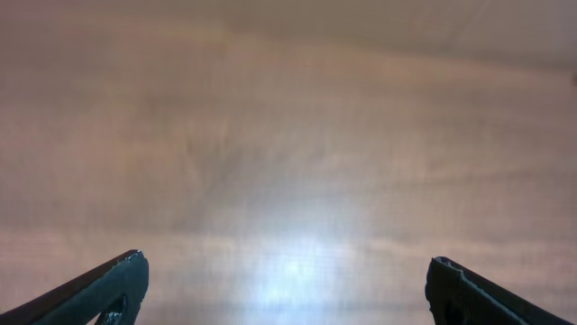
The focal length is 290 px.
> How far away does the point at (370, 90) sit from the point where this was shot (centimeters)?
49 cm
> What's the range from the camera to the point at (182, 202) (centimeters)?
34 cm
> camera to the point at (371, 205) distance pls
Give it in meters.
0.39 m
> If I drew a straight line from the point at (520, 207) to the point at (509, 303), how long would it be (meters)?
0.47 m
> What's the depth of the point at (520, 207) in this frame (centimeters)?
43 cm
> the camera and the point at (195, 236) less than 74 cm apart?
yep
